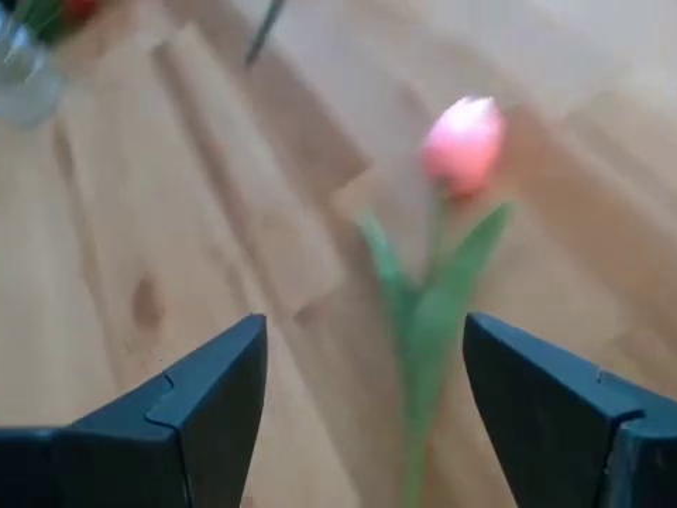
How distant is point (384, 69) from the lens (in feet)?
0.918

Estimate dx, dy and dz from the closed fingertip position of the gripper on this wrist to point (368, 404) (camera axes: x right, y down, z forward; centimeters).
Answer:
(0.5, 4.7, 9.0)

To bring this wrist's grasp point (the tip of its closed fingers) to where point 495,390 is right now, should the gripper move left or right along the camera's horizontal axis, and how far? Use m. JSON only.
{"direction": "right", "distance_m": 0.022}

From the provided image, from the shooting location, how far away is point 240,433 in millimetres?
83

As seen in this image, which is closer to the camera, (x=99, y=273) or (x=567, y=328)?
(x=567, y=328)

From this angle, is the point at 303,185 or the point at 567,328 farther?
the point at 303,185

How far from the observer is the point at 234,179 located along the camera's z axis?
0.917ft

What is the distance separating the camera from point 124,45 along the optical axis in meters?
0.389

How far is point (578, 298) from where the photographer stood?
0.626ft

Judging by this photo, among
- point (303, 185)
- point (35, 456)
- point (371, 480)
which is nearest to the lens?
point (35, 456)

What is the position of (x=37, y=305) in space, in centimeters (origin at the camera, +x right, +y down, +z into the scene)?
(-19.3, 3.3, 28.7)

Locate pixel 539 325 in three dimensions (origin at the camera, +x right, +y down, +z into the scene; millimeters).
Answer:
(83, 30, 191)

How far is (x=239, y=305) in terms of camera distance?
240 mm

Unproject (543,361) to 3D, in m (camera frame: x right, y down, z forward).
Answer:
(0.035, 0.018, 0.078)

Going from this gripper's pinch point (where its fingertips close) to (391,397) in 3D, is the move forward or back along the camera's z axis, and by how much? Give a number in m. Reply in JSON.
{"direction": "forward", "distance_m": 0.088}

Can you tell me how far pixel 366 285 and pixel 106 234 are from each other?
0.183m

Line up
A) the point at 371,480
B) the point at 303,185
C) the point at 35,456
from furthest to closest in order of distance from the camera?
the point at 303,185, the point at 371,480, the point at 35,456

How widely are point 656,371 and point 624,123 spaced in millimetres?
116

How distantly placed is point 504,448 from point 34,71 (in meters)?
0.432

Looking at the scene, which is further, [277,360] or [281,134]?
[281,134]

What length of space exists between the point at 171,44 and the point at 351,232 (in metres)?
0.249

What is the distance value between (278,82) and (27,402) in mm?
248

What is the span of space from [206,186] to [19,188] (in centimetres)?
17.9

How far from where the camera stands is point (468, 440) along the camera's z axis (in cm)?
18.1

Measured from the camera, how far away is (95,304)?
0.272 meters

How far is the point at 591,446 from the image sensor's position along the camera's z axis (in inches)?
2.47

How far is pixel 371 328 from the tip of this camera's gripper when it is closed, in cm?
10.5
